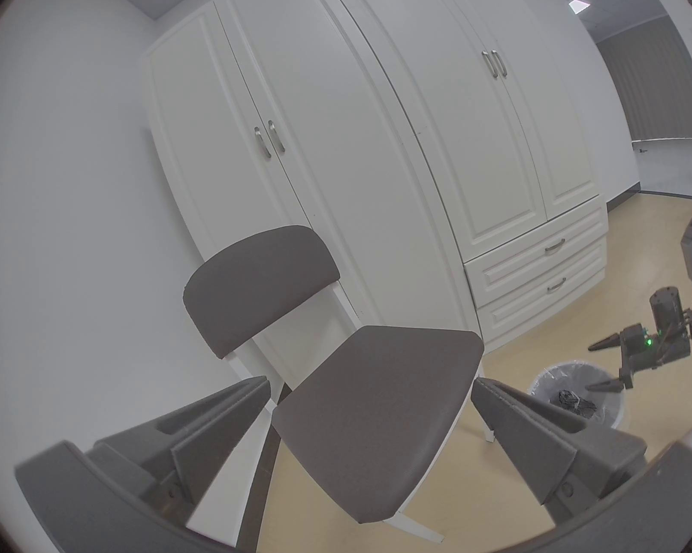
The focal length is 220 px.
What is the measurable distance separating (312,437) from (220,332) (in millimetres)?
281

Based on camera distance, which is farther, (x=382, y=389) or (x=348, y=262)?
(x=348, y=262)

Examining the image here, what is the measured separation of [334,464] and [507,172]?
90.1 cm

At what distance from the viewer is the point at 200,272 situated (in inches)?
17.45

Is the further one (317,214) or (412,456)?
(317,214)

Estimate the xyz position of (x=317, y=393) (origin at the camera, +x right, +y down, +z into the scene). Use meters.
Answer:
(-0.067, 0.259, 0.464)

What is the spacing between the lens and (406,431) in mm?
286

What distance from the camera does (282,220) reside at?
0.664 metres

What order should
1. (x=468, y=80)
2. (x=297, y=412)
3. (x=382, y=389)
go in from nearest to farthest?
(x=382, y=389) → (x=297, y=412) → (x=468, y=80)

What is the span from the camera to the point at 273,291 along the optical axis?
0.523 metres

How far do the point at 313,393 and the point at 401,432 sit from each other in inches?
9.52

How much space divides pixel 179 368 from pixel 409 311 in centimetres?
83.0

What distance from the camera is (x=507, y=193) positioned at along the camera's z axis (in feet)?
1.990

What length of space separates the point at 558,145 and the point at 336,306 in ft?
3.393

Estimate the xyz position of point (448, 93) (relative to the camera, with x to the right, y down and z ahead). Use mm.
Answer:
(304, -571, 520)

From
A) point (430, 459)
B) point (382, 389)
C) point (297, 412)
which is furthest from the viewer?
point (297, 412)

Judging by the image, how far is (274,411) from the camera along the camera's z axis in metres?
0.469

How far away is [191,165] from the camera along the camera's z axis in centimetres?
61.2

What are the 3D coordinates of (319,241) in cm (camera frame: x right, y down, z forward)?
(-7.6, -9.7, 62.2)

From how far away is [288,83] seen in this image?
1.746ft

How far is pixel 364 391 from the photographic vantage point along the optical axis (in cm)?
40.8

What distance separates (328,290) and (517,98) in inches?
37.01

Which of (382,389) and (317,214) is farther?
(317,214)
